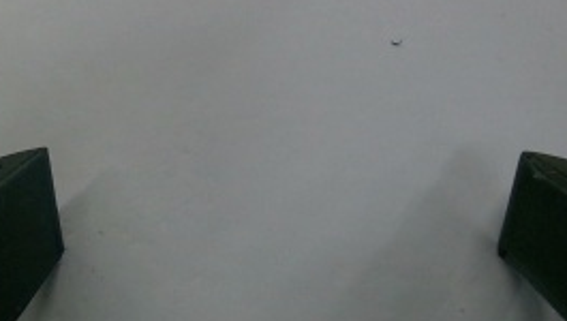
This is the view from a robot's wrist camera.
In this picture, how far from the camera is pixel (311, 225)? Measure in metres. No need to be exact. Roughly 0.10 metres
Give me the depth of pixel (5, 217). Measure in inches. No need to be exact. Roughly 3 inches
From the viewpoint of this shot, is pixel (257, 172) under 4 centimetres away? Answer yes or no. No
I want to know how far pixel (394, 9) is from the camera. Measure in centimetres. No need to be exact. Roughly 13 centimetres
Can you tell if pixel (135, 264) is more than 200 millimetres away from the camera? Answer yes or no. No
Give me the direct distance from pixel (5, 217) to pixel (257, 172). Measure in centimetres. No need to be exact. Roughly 5 centimetres
